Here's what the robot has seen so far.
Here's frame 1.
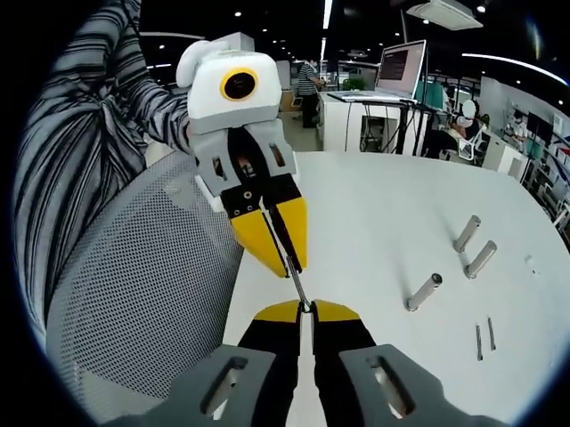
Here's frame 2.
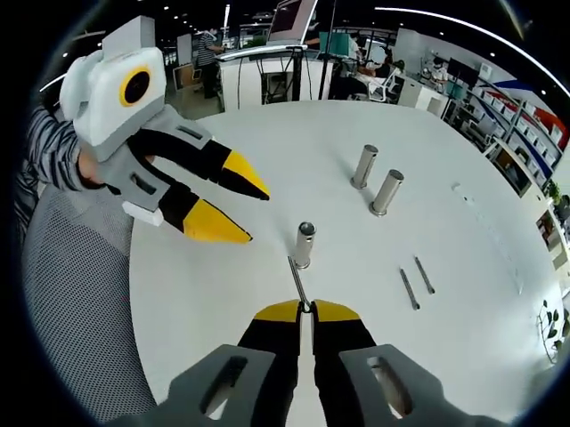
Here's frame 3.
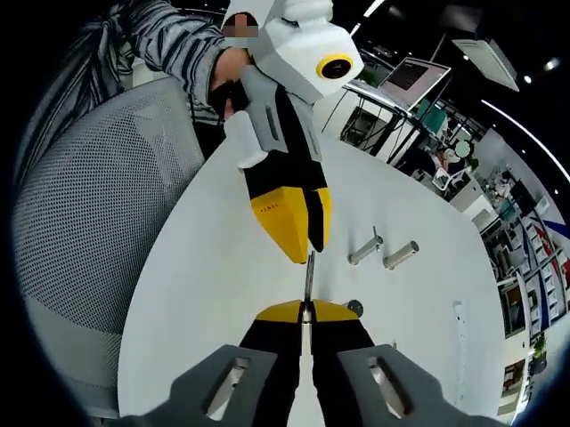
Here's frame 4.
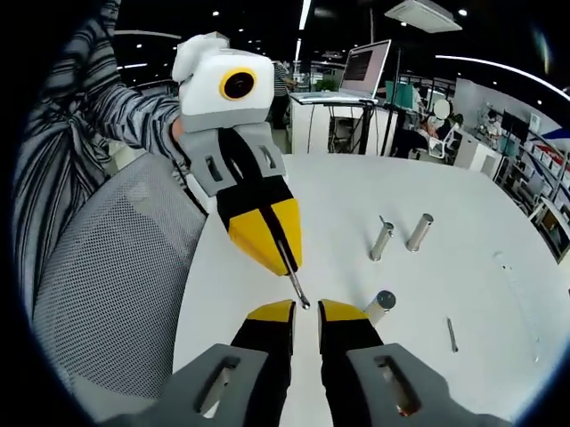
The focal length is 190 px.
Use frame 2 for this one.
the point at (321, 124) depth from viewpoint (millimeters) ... 387
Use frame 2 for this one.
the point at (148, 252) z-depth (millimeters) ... 180
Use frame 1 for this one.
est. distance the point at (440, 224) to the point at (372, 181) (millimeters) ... 172
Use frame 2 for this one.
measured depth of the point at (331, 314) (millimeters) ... 86
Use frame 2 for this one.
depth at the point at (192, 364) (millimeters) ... 115
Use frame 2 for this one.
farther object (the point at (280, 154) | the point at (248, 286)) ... point at (280, 154)
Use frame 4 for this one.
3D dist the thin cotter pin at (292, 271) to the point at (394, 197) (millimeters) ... 345
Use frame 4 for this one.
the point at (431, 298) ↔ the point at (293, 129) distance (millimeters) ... 2005
